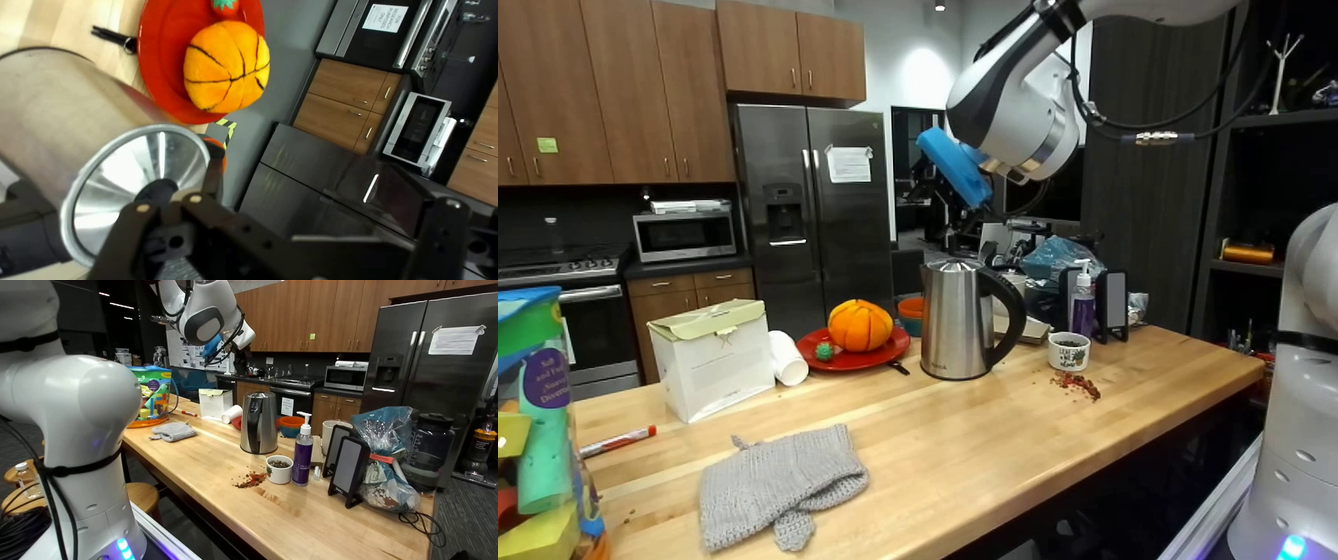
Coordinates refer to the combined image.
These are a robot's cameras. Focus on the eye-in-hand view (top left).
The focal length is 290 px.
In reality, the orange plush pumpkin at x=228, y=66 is 13 cm wide.
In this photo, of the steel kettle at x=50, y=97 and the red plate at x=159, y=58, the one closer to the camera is the steel kettle.
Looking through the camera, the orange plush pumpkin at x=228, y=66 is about 40 cm away.
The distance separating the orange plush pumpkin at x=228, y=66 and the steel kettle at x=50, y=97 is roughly 23 cm.
